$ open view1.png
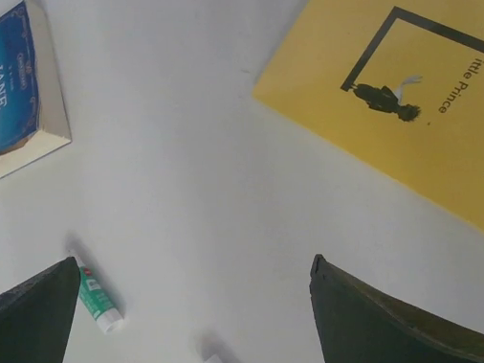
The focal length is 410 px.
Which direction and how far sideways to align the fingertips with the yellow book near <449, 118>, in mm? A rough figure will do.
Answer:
right by 155 millimetres
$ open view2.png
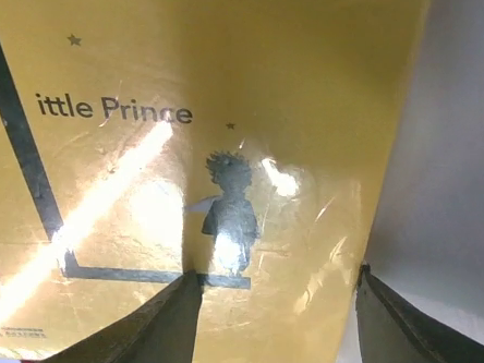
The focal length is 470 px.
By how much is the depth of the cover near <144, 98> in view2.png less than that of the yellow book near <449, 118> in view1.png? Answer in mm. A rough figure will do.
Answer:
142 millimetres
